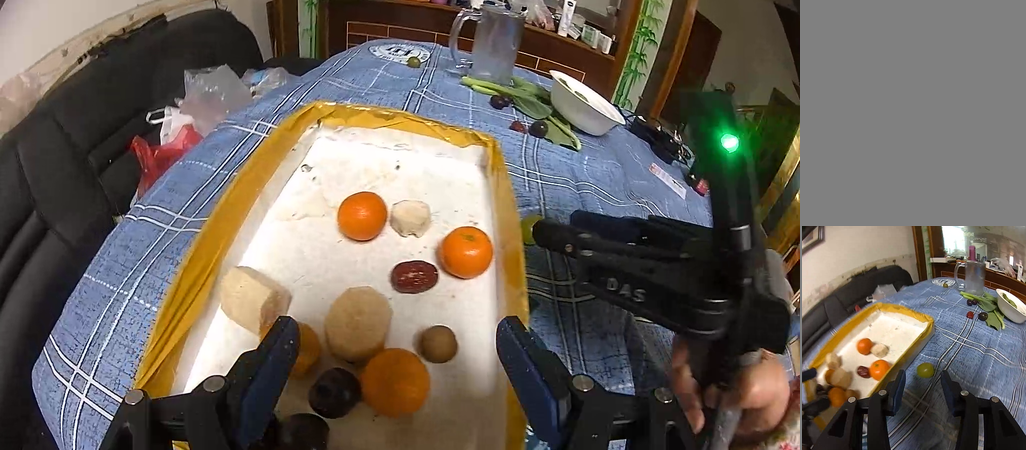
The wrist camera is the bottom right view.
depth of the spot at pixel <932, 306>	0.307 meters
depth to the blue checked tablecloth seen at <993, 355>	0.153 meters
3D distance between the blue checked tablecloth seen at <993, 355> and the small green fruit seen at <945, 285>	0.384 meters
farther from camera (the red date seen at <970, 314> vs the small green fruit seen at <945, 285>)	the small green fruit
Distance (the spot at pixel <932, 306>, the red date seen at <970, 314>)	0.117 meters
